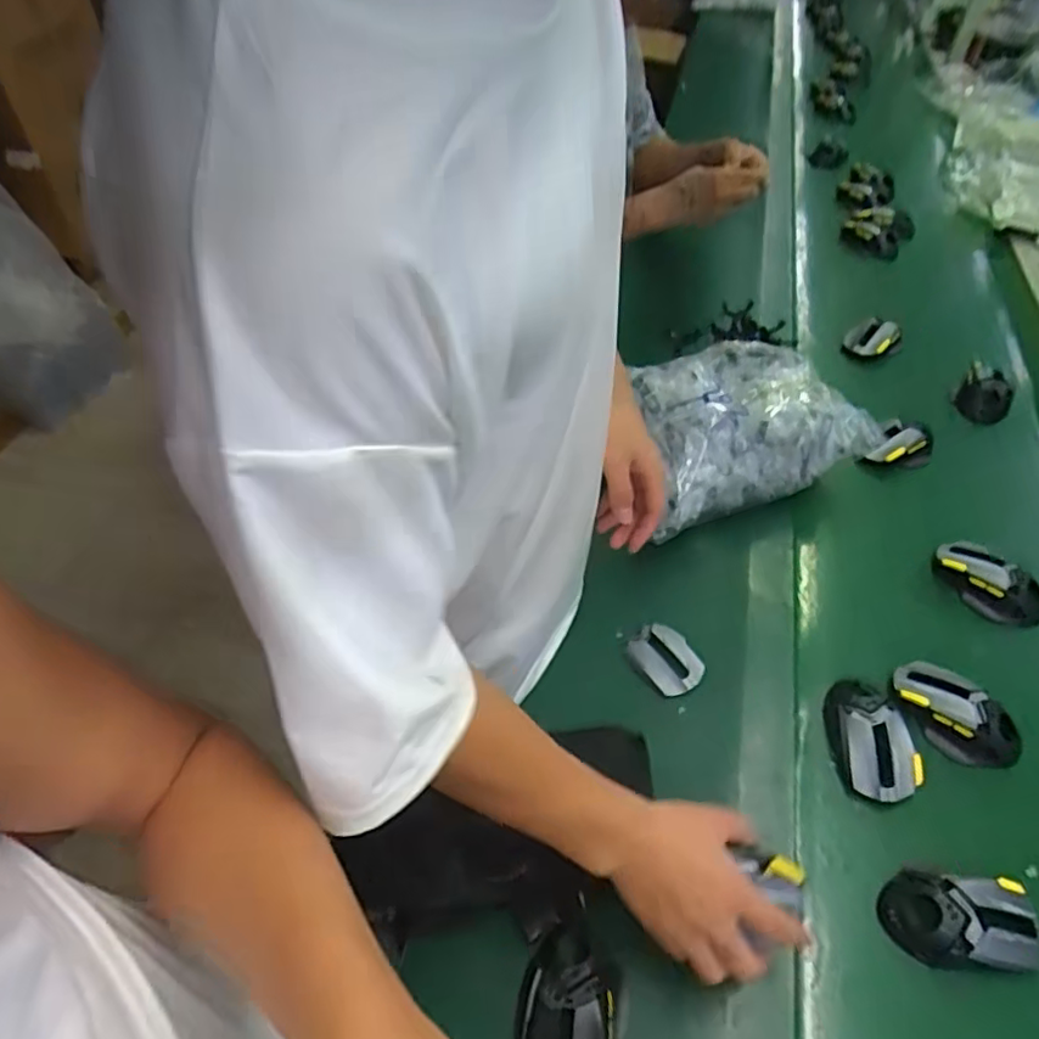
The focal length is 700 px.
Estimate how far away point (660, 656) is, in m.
0.71
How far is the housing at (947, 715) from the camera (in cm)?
66.7
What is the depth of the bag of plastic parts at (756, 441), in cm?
85.8
